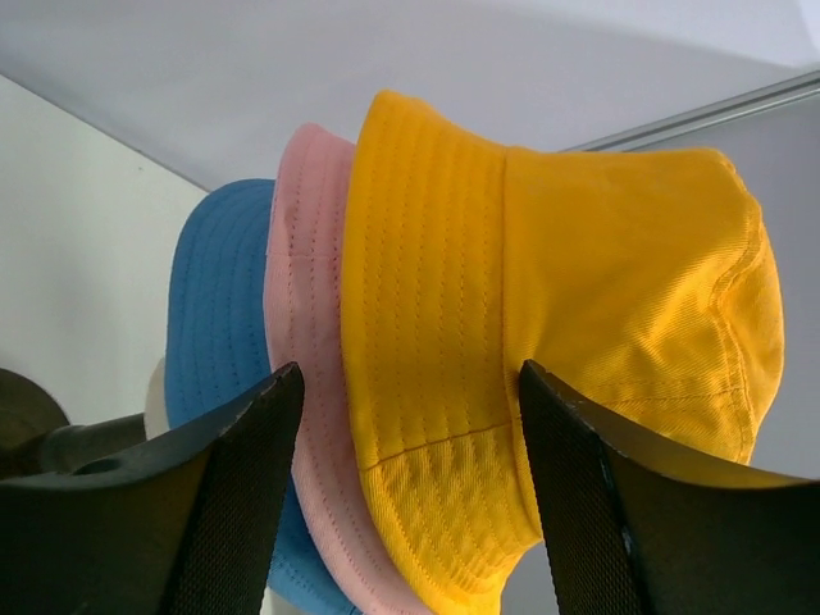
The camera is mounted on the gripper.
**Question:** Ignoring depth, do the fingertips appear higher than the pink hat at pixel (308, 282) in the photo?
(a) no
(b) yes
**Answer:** (a) no

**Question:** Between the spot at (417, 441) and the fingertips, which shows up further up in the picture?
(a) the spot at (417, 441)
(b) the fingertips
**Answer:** (b) the fingertips

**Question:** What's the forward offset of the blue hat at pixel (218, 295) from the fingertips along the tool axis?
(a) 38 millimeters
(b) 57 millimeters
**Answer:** (a) 38 millimeters

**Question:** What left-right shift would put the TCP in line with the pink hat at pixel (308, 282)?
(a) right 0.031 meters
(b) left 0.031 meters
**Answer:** (b) left 0.031 meters

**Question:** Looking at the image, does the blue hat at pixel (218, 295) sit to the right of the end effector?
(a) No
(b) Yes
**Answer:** (a) No

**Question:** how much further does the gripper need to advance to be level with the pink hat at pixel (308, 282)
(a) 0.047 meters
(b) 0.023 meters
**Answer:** (b) 0.023 meters

